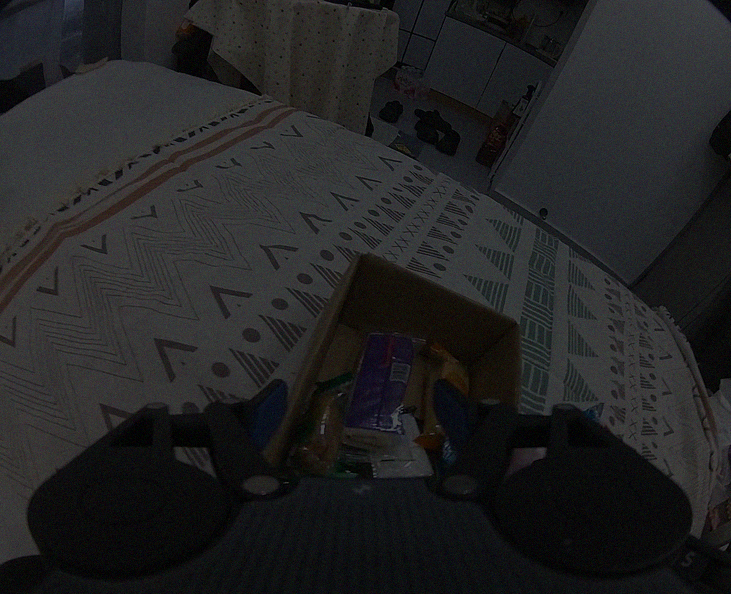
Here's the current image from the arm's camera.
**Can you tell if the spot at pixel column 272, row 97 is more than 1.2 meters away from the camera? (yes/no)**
no

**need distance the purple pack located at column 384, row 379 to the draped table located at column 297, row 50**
0.779 meters

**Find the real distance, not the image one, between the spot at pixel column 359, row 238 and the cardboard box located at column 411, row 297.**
0.172 meters

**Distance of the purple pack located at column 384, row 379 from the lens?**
0.262 meters

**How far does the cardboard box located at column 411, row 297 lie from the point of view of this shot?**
0.287 meters

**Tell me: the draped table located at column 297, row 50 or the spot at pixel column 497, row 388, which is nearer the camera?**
the spot at pixel column 497, row 388

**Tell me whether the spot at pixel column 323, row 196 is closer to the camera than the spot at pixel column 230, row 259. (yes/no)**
no

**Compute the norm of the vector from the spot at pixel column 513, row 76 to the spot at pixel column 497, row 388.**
2.577 meters

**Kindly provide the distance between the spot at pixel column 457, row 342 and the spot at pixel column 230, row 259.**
0.254 meters

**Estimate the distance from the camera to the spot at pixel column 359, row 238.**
0.433 meters

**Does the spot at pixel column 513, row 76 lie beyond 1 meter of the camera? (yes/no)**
yes

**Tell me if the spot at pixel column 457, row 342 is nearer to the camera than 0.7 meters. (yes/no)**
yes

